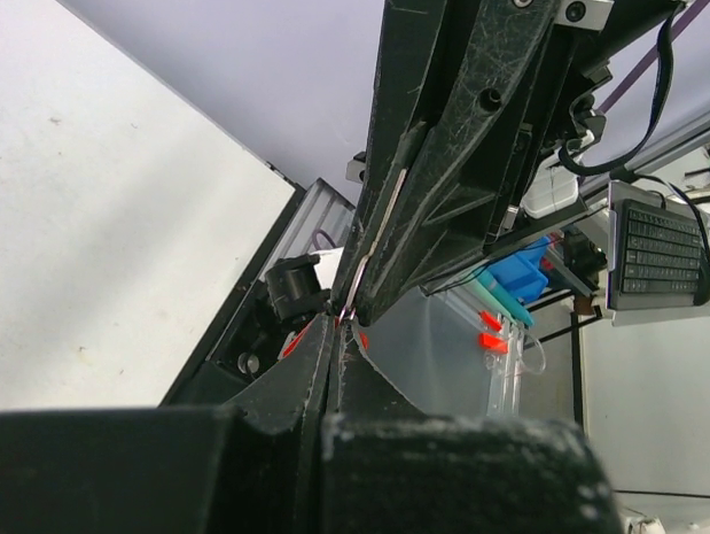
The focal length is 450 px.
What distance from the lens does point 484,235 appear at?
18.9cm

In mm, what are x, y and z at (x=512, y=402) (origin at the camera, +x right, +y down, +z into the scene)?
(316, 273, 903)

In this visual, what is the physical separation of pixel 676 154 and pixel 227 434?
708 mm

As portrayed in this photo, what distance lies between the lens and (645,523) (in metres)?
0.815

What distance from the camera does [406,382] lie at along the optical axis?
771 mm

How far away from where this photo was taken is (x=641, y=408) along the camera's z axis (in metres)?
2.173

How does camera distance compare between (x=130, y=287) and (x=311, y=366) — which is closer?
(x=311, y=366)

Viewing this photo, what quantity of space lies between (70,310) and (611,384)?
2.584 meters

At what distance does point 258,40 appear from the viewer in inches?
26.58

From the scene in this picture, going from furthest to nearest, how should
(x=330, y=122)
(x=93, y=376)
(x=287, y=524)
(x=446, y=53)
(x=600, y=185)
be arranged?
1. (x=330, y=122)
2. (x=600, y=185)
3. (x=93, y=376)
4. (x=446, y=53)
5. (x=287, y=524)

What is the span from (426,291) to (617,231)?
14.93 inches

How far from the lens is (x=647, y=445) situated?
2.055 m

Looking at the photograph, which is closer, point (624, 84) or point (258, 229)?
point (624, 84)

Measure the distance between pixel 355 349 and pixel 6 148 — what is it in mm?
626

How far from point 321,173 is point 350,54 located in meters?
0.223

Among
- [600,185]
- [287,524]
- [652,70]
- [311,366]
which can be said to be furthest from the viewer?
[600,185]

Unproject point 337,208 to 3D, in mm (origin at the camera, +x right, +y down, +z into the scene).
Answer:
(-32, -108, 840)

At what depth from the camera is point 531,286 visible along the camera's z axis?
3.509 feet

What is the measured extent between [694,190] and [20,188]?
844 millimetres

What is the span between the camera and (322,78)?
0.689 metres

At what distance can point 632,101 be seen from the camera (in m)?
0.580

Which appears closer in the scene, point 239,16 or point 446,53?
point 446,53

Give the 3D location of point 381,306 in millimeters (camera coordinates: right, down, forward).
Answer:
(9, 13, 148)
